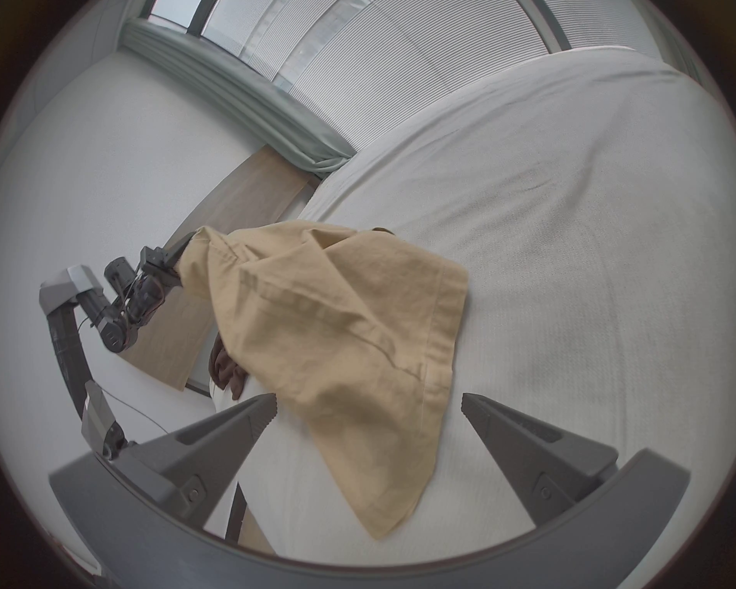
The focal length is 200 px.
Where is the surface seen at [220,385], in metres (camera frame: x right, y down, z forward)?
(-0.428, 0.262, 0.466)

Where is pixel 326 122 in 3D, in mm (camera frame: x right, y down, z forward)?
(-266, -1107, 1028)

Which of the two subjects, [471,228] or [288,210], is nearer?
[471,228]

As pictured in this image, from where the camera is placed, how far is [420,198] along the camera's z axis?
0.914ft

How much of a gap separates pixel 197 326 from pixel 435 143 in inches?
42.35

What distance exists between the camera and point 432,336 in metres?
0.127

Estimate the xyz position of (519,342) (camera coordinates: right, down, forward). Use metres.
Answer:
(0.098, 0.031, 0.108)

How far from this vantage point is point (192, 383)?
654 millimetres

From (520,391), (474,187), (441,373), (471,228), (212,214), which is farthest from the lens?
(212,214)

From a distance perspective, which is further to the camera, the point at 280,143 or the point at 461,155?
the point at 280,143

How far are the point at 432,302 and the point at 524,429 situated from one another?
0.307 feet

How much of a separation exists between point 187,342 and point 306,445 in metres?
0.867

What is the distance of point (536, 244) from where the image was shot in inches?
4.97

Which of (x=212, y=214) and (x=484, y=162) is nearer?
(x=484, y=162)

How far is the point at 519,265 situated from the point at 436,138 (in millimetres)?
413

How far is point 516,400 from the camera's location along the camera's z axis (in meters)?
0.092

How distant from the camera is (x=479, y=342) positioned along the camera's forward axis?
0.421 ft

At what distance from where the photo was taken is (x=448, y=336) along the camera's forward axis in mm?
129

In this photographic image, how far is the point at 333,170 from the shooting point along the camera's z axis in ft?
3.775

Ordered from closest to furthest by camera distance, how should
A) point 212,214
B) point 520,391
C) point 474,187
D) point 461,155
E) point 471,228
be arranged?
1. point 520,391
2. point 471,228
3. point 474,187
4. point 461,155
5. point 212,214

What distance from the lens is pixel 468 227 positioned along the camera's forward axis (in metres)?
0.186

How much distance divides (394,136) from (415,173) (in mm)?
575

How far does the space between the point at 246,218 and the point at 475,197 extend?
1113mm
